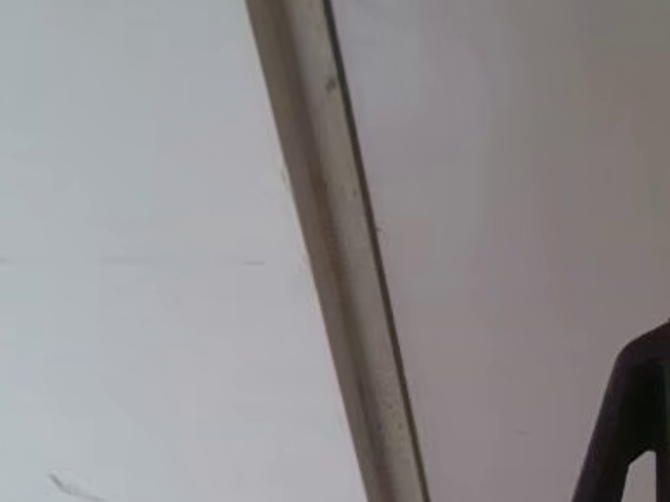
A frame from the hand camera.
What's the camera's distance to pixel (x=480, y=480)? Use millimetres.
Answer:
Approximately 799 mm.
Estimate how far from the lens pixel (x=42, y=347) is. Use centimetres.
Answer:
Approximately 78.3 cm.
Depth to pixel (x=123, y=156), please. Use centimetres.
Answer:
Approximately 68.5 cm.
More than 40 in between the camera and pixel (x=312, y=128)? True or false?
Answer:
False.
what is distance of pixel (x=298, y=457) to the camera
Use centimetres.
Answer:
Approximately 78.3 cm.
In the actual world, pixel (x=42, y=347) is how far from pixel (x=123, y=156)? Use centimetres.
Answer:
Approximately 16.6 cm.
